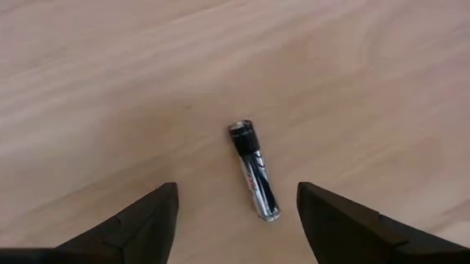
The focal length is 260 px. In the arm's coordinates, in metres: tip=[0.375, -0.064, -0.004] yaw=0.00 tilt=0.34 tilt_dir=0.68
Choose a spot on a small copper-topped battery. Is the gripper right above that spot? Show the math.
Small copper-topped battery: at (241, 130)
Spot straight below the gripper: (236, 194)
Gap right in the picture ≈ 0.001 m
Gap up in the picture ≈ 0.027 m
Picture right, in the arm's axes = (cos(yaw), sin(yaw)) = (cos(0.00), sin(0.00)) = (1.000, 0.000)
Picture up, in the arm's axes = (-sin(yaw), cos(yaw)) = (0.000, 1.000)
Move = gap right × picture right + gap up × picture up = 0.001 × (1.000, 0.000) + 0.027 × (0.000, 1.000) = (0.001, 0.027) m
Goal = tip + move = (0.375, -0.064) + (0.001, 0.027) = (0.376, -0.037) m
Distance to move = √(0.001² + 0.027²) = 0.027 m
Lined up (within 0.02 m)? 0.027 ≥ 0.02, so no
